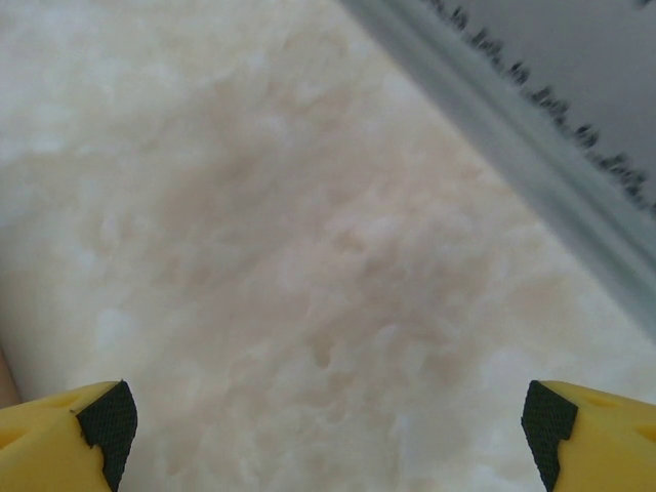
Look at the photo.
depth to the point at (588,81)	8.7 in.
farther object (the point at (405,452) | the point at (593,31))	The point at (593,31).
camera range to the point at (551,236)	7.2 in.
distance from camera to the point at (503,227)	7.3 in.
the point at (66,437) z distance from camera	2.8 in.
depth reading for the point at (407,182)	7.7 in.
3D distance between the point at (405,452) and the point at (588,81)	8.5 in.
